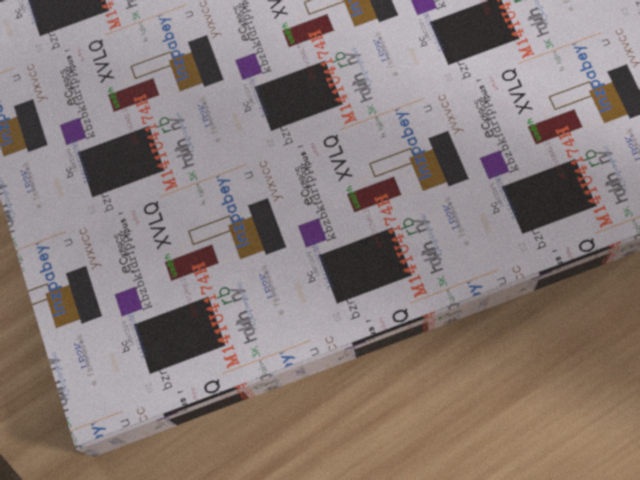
Q: distance the surface at (169, 1) and the surface at (393, 317)
A: 13.1 centimetres.
Q: In three-dimensional space, how far apart are the surface at (550, 375) and the surface at (164, 411)?
A: 12.0 centimetres.
Q: Find the distance between the surface at (164, 411) and the camera.
A: 36.0 centimetres.
Q: How far off is the surface at (399, 62) from whoever took this picture?
A: 38.6 centimetres.
Q: how far is it the surface at (353, 48) to the surface at (399, 62)
A: 1.6 centimetres.
Q: Where along the depth axis is the surface at (169, 1), counting from the camera?
A: 39.8 centimetres.
